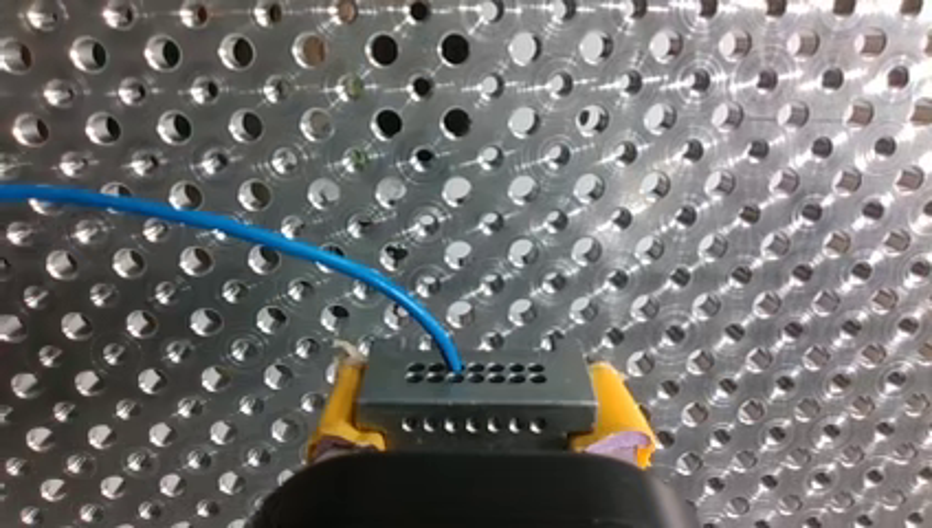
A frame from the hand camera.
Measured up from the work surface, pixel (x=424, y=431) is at 9.6 cm.
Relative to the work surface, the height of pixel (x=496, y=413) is 9.8 cm.
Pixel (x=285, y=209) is 0.0 cm above the work surface.
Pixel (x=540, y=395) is 9.7 cm above the work surface.
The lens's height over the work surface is 19.7 cm.
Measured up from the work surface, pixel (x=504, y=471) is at 12.8 cm.
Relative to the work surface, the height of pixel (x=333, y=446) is 9.8 cm.
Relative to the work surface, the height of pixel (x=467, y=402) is 9.7 cm.
